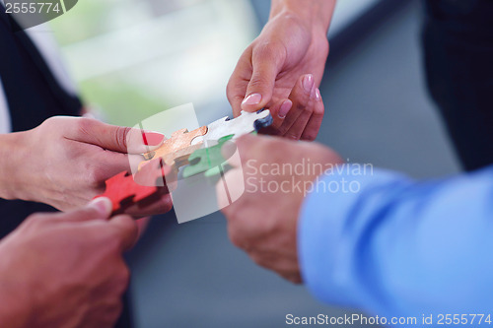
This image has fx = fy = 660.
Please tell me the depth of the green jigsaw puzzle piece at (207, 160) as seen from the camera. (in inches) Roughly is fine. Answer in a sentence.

The depth of the green jigsaw puzzle piece at (207, 160) is 16 in.

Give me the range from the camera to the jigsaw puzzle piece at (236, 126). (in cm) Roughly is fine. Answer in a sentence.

The distance from the camera to the jigsaw puzzle piece at (236, 126) is 43 cm.

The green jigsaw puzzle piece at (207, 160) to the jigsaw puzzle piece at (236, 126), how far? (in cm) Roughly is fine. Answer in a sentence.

Measured in 3D, the distance from the green jigsaw puzzle piece at (207, 160) to the jigsaw puzzle piece at (236, 126) is 4 cm.

